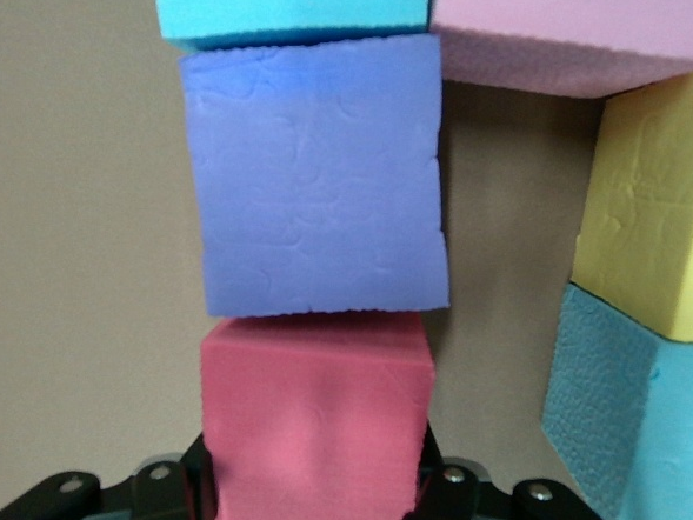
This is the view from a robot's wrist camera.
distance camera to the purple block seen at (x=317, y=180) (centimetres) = 10.5
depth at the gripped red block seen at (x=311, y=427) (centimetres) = 11.8
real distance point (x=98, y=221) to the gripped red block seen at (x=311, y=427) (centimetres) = 11.6
